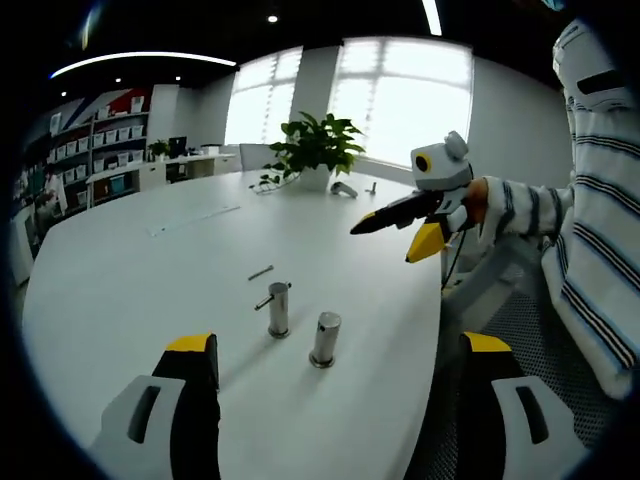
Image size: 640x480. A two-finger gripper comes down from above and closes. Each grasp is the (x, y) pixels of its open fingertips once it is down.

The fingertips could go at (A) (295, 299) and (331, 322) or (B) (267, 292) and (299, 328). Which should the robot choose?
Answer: B

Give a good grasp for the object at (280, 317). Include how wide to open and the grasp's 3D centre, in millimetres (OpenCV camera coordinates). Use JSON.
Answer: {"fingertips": [[265, 292], [295, 331]], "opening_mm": 65, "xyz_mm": [-58, 69, 209]}

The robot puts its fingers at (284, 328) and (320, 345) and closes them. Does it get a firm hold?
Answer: No

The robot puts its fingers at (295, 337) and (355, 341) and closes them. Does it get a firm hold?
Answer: Yes

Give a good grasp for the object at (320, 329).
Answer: [[294, 337], [355, 340]]

